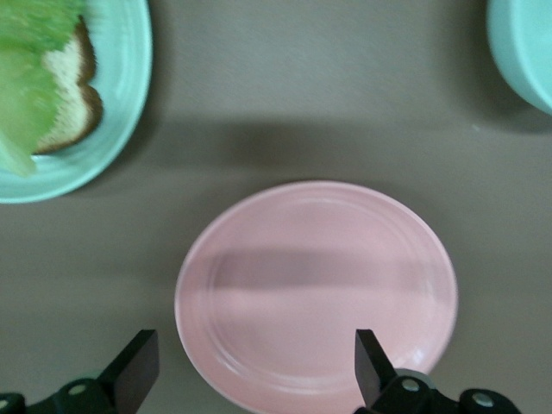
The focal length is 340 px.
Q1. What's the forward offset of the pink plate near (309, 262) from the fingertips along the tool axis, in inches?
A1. Roughly 3.4 inches.

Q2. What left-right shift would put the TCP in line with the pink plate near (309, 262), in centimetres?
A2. Right: 3.3 centimetres.

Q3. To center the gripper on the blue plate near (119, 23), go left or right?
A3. Left.

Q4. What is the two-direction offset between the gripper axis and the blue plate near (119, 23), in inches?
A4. Left: 3.3 inches; up: 6.6 inches.

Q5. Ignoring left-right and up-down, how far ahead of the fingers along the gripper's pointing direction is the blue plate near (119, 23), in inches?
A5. Roughly 1.7 inches.

